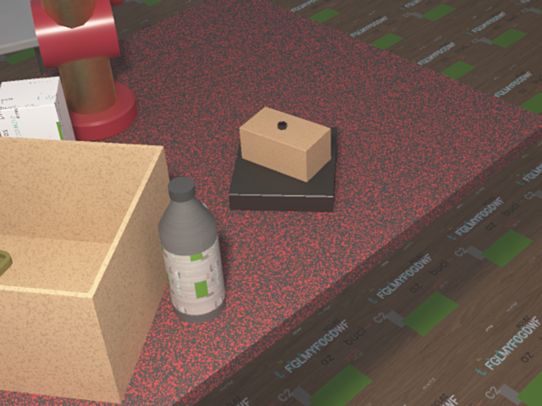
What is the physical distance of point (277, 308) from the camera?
1.018 metres

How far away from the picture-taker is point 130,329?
36.74 inches

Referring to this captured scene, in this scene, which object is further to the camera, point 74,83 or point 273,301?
point 74,83

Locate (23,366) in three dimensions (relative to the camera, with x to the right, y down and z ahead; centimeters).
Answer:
(-27.4, 18.1, 90.5)

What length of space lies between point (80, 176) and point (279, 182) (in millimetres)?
280

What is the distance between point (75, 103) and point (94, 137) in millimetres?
62

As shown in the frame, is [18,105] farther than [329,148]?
No

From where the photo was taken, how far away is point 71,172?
1053mm

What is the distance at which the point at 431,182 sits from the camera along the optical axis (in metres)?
1.196

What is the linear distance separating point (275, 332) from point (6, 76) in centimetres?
243.2

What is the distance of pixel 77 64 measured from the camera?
1.266 metres

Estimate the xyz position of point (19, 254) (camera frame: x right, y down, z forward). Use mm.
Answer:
(-344, 70, 1118)

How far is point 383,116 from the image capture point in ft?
4.385

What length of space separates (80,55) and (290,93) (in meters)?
0.364

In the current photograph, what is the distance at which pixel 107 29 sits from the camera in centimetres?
123.2

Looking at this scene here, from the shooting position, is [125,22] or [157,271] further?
[125,22]

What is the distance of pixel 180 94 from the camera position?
1423 millimetres
